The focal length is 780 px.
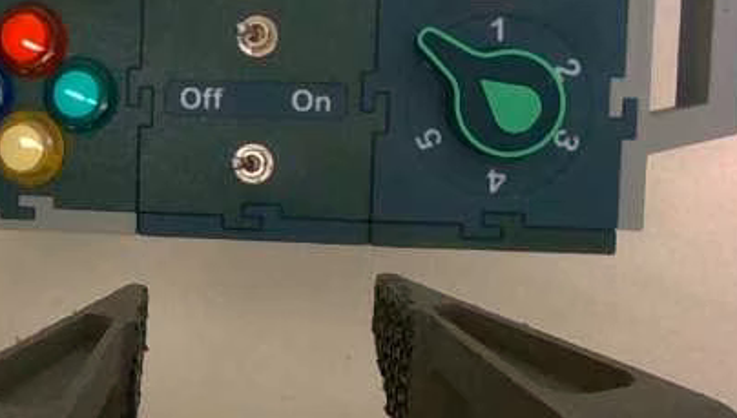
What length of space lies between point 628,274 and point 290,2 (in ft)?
0.756

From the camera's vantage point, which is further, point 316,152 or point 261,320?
point 261,320

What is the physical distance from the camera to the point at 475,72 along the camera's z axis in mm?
308

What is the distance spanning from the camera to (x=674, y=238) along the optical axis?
43.3cm

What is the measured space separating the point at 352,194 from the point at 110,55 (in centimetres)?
12.0

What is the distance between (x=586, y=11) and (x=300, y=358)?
0.731 feet

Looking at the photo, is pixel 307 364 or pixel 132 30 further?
pixel 307 364

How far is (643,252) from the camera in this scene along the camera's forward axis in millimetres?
432

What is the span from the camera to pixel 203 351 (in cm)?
41.9

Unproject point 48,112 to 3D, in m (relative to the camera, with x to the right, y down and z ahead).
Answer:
(-0.139, -0.042, 0.318)

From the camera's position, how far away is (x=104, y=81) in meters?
0.315

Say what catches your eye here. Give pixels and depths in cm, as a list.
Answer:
- green knob [508,101]: 31.0 cm

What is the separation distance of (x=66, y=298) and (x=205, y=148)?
15.1 cm

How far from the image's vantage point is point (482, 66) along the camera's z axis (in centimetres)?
30.8

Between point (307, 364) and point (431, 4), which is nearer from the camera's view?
point (431, 4)

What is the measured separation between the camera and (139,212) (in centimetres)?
32.6

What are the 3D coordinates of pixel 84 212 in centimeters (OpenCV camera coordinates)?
(-12.3, 0.2, 32.4)

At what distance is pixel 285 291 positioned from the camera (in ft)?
1.374
